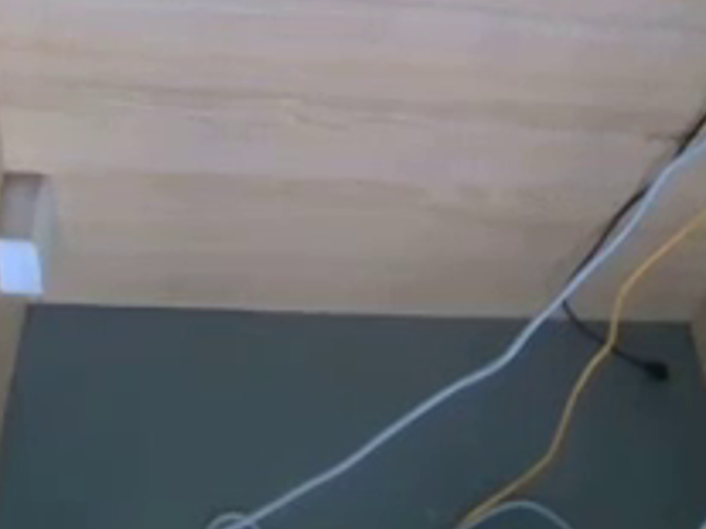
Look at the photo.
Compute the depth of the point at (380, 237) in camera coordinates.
114.8 centimeters
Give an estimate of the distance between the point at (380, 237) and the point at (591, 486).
31.8 centimeters
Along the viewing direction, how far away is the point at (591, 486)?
116.7 centimeters
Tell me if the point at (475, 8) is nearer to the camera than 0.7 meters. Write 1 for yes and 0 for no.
0
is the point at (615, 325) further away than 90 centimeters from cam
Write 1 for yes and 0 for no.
1
